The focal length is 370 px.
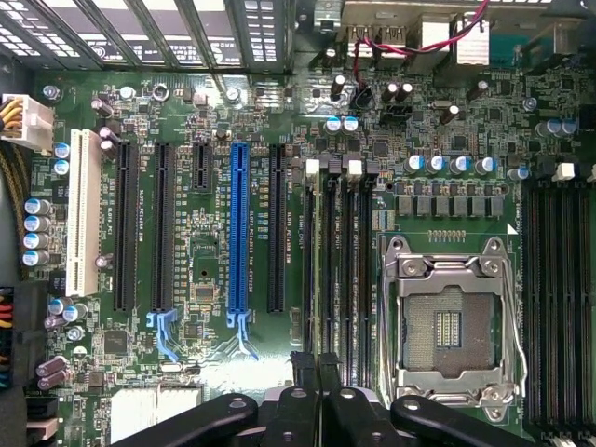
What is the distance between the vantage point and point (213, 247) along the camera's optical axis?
201mm

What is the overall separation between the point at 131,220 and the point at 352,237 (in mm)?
121

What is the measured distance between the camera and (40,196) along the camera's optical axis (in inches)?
7.79

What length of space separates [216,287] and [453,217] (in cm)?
13.8

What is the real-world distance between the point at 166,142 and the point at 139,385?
133mm

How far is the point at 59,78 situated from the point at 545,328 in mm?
306

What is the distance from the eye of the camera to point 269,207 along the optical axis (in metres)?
0.201

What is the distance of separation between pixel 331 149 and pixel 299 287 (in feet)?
0.258

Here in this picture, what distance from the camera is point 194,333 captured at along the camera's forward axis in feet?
0.653

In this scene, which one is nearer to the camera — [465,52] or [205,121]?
[465,52]

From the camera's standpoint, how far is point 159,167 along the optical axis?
0.198m

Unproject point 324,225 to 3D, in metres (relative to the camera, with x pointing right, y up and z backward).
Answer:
(0.015, 0.001, -0.202)

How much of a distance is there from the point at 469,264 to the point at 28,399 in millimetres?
247

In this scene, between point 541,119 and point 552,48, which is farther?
point 541,119

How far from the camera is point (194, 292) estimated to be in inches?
7.87

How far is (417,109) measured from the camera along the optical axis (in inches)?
8.20

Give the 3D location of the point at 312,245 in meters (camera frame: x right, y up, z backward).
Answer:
(0.008, -0.010, -0.202)

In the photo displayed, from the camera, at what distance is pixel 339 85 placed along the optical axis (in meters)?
0.196

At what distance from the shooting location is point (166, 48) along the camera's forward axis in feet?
0.598

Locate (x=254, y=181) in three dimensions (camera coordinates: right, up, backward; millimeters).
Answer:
(-24, 26, -203)
